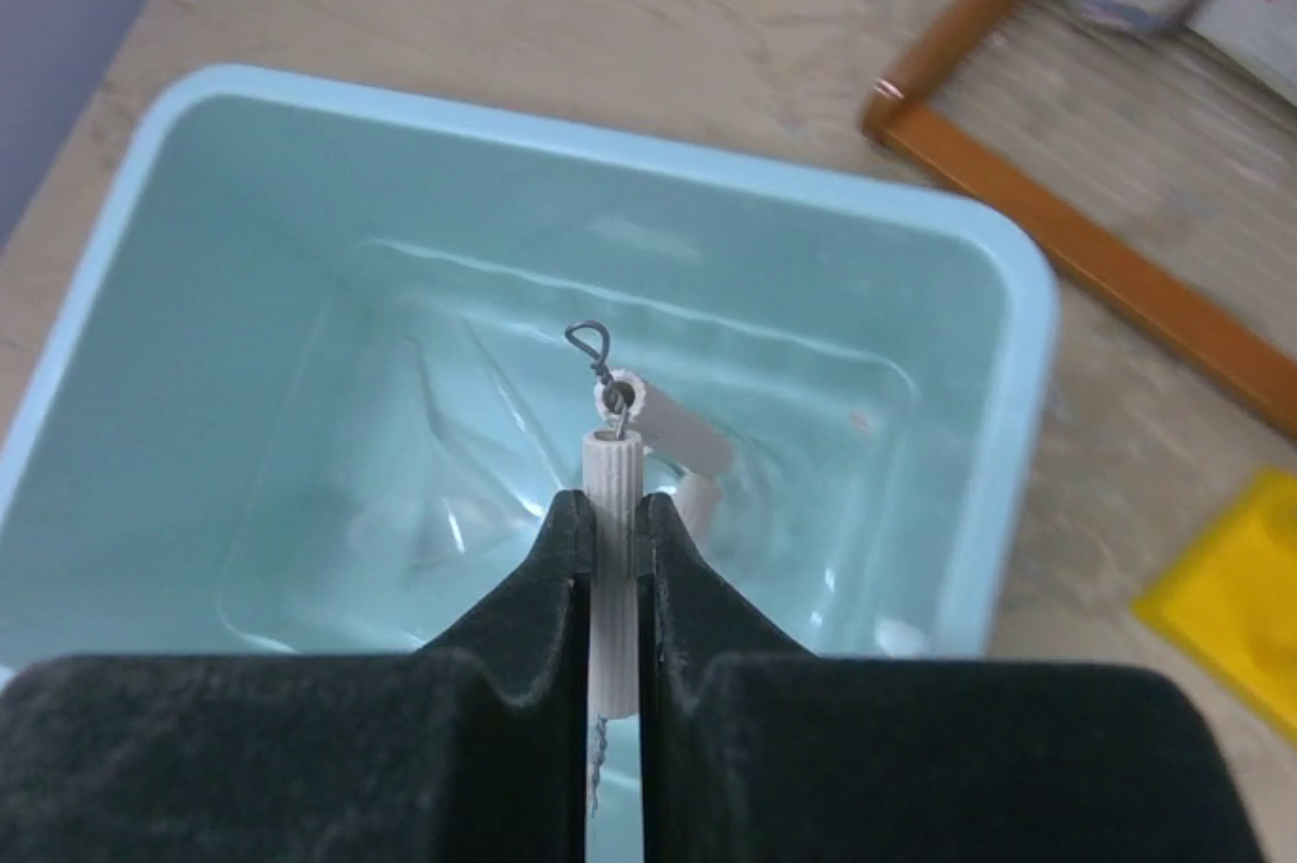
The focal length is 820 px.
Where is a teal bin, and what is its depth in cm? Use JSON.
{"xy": [285, 462], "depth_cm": 35.7}
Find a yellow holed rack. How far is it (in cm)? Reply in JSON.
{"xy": [1279, 600], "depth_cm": 29.5}
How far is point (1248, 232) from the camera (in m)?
0.334
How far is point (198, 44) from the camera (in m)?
0.459
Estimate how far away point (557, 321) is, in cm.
37.1
